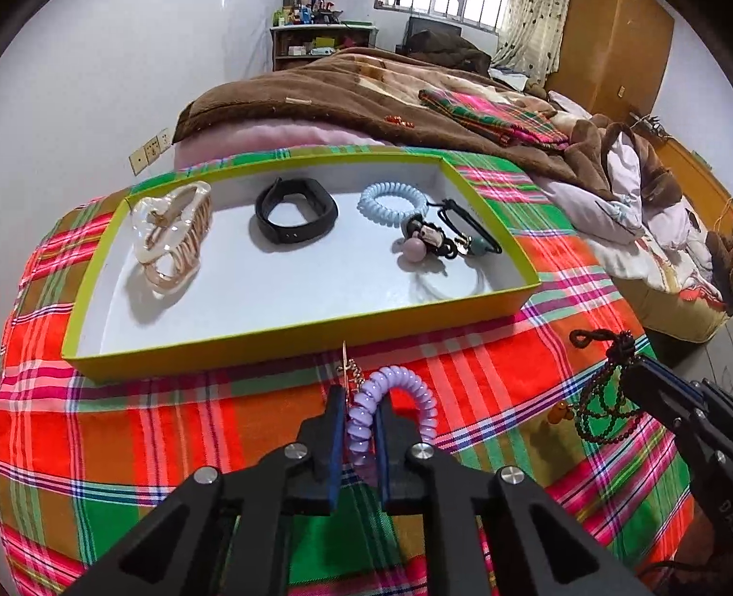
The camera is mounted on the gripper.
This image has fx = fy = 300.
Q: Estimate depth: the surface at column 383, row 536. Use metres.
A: Maybe 0.096 m.
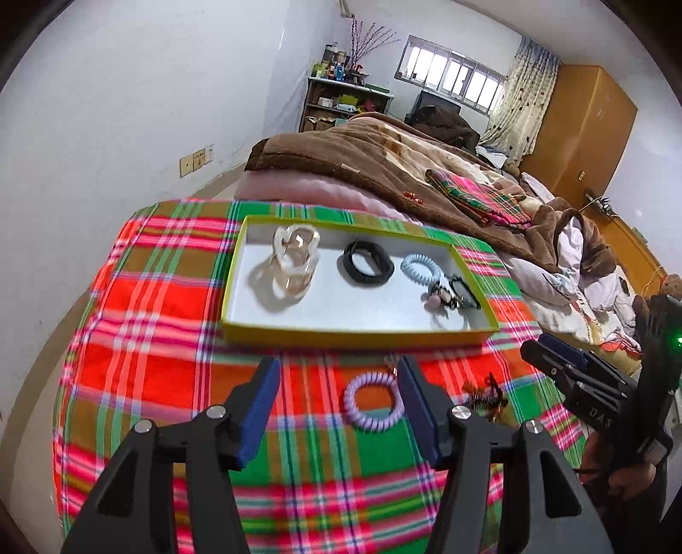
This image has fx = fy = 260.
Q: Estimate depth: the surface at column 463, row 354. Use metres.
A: Maybe 0.255 m.
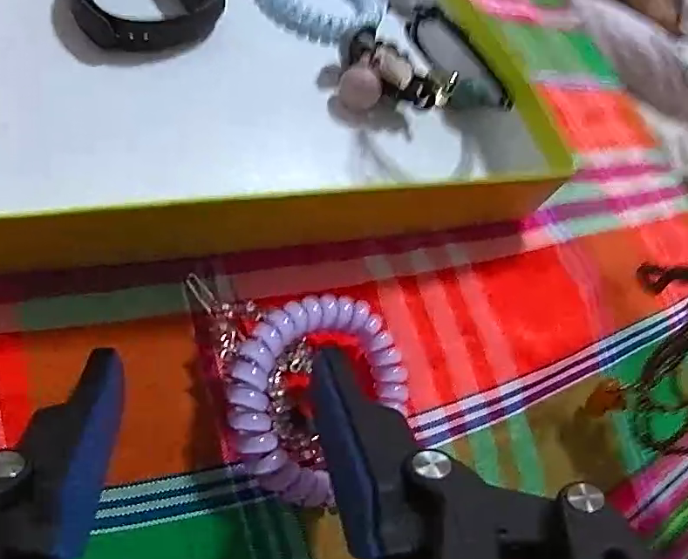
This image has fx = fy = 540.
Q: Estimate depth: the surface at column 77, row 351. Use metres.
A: Maybe 0.119 m.
